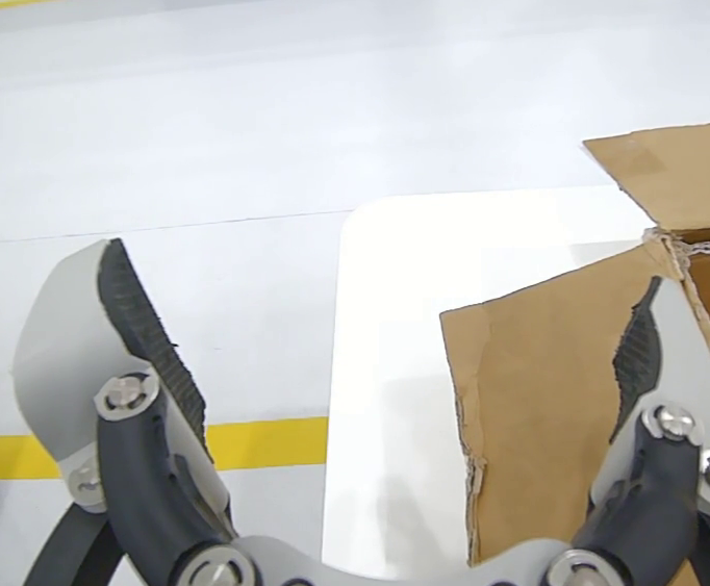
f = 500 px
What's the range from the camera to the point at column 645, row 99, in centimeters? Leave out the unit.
155
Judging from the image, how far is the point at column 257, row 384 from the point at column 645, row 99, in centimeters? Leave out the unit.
153
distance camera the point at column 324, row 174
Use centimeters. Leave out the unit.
150
